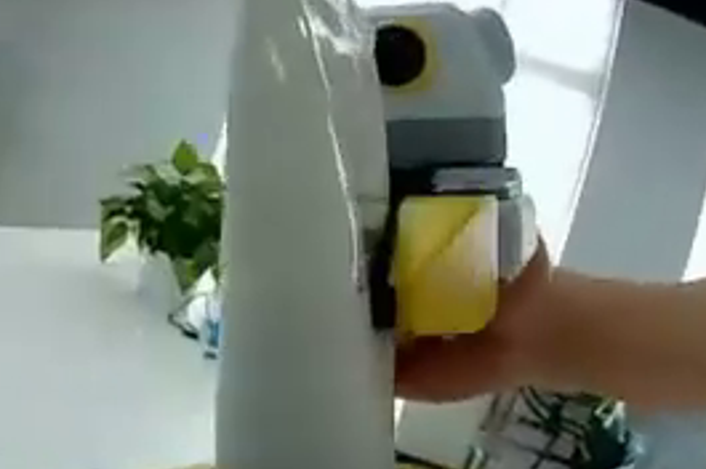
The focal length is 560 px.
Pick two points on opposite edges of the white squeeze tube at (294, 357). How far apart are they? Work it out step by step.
True size ≈ 2.8 cm
Edges: (223, 356), (391, 360)
Size in pixels = √((391 - 223)² + (360 - 356)²) = 168 px
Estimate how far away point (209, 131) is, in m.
2.78
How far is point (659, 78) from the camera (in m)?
2.29
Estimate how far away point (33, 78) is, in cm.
302.2
